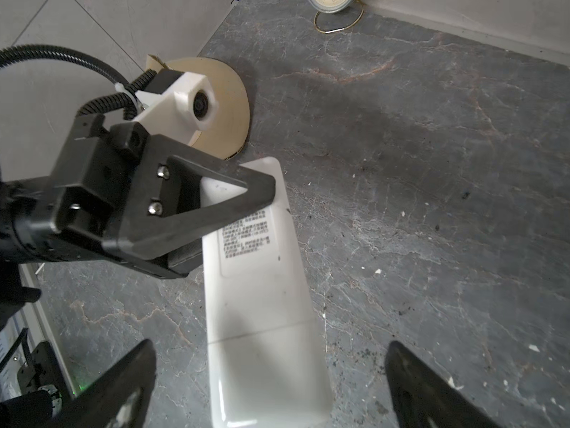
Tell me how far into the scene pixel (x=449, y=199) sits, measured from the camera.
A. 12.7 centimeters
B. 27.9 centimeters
B
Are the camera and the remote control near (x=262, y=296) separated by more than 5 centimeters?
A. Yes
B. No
A
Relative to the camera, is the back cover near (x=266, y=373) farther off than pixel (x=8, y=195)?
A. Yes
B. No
B
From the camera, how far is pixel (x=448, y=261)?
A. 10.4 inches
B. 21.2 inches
A
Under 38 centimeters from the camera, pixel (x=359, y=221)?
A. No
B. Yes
B
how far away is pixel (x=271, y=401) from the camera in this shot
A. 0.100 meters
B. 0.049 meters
A
